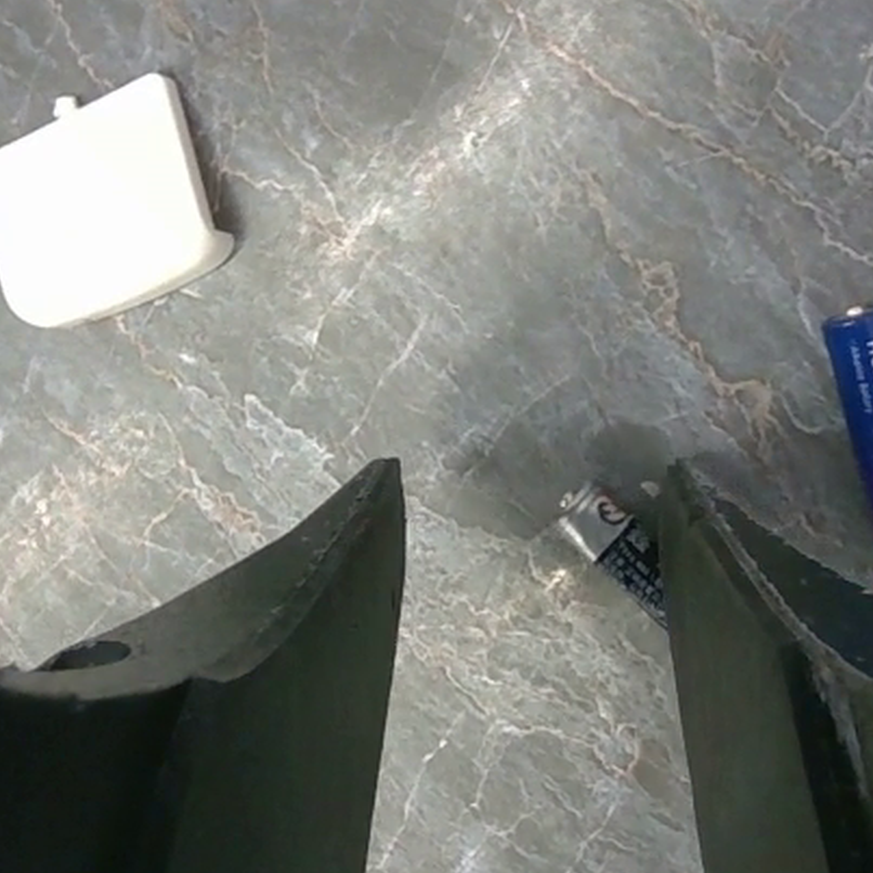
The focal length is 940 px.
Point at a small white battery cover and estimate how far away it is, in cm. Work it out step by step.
Position in the image: (102, 237)
Edge pixels: (56, 100), (132, 303)
Size in the image = √((132 − 56)² + (303 − 100)²) = 217 px
True size ≈ 4.1 cm
Depth = focal length × true size / size in the image = 940 × 4.1 / 217 = 17.8 cm
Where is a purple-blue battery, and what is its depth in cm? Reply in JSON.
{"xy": [861, 334], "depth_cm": 13.1}
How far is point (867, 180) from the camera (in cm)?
13.6
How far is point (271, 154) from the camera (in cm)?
16.4
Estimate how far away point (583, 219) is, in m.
0.149
